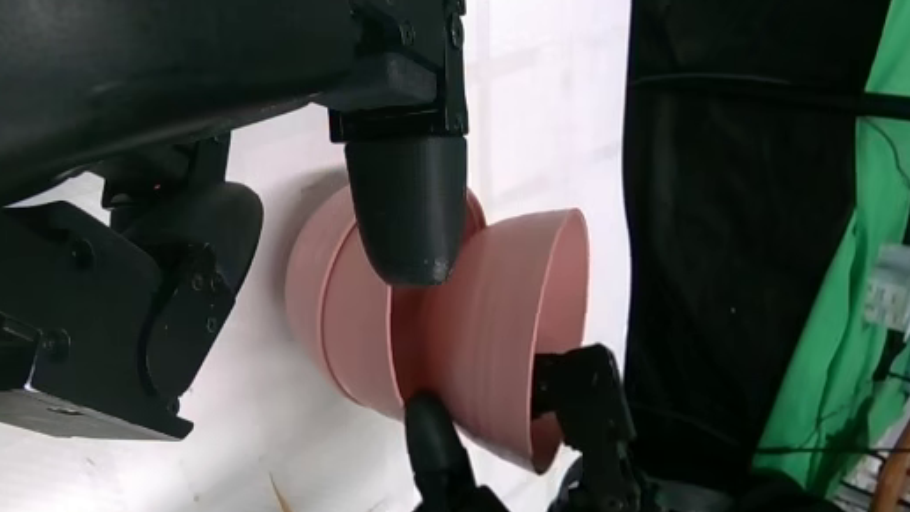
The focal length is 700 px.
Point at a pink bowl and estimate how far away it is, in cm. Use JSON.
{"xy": [511, 305], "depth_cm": 28.0}
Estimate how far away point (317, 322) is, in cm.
30.7
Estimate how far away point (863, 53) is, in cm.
71.3
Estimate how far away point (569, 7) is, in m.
0.472
